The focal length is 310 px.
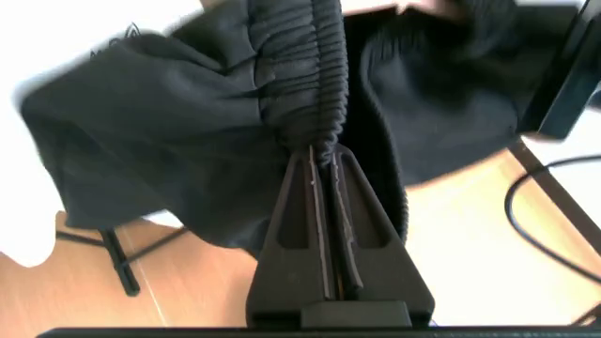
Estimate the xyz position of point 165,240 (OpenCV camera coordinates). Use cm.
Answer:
(-49.6, 27.6, 116.4)

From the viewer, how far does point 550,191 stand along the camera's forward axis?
4.349 feet

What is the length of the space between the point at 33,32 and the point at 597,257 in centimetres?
184.1

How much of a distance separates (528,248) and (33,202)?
1.575 metres

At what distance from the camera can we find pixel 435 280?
118.6 cm

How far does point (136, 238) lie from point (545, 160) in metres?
1.707

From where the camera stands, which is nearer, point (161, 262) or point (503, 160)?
point (161, 262)

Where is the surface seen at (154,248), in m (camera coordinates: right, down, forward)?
(-0.532, 0.301, 1.150)

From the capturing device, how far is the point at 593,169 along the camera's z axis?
3.789ft

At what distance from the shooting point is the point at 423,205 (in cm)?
130.4

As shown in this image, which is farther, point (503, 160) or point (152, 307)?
point (503, 160)

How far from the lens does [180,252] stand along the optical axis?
1159 millimetres

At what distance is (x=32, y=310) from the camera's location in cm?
105.0

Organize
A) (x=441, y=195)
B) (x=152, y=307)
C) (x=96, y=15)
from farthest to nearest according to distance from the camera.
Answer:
1. (x=441, y=195)
2. (x=152, y=307)
3. (x=96, y=15)

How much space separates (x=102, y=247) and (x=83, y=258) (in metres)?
0.076

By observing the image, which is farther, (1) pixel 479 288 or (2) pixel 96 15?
(1) pixel 479 288

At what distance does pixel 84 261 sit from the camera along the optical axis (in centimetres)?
112.2

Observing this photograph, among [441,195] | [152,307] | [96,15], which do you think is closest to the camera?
[96,15]

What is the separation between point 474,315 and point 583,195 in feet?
2.178

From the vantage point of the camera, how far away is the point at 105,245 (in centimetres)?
112.7

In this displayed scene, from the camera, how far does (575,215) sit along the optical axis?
4.187 feet

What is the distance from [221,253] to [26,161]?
0.856 m

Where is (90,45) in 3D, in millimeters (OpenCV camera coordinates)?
(-292, -173, 434)
